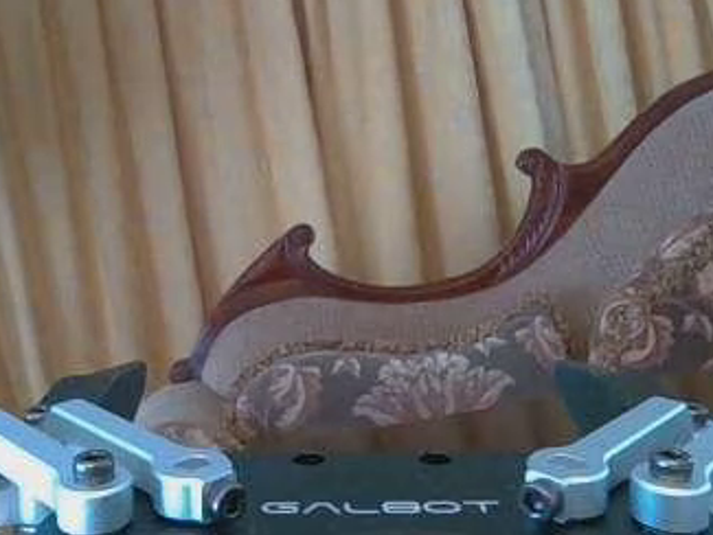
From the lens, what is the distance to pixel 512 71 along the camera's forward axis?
2.441 metres

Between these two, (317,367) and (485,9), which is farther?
(485,9)

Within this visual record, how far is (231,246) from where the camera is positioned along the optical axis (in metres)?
2.510

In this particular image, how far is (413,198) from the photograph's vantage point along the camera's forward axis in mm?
2509

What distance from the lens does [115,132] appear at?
2.423m

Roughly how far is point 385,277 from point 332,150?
40.1 centimetres

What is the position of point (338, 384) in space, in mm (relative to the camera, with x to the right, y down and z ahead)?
(-37, 225, 1721)

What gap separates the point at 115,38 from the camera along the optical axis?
2.386 metres

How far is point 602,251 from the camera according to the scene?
6.425ft

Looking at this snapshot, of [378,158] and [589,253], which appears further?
[378,158]

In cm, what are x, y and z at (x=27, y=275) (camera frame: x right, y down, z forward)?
(-94.1, 2.2, 243.8)

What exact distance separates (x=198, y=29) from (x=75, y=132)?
18.10 inches

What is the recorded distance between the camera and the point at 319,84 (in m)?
2.451

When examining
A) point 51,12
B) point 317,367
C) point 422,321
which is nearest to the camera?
point 317,367

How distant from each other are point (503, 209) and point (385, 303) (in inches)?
26.74

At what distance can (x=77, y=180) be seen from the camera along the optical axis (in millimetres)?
2434

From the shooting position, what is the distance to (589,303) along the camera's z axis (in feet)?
6.153

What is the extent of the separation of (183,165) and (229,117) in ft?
0.630

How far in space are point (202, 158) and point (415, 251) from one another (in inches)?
26.38

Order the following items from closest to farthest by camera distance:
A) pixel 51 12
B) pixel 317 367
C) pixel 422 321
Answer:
pixel 317 367 < pixel 422 321 < pixel 51 12

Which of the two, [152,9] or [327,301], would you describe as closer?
[327,301]

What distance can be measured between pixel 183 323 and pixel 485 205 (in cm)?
93.5

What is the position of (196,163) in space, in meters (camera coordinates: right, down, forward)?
(-0.463, -0.301, 2.461)
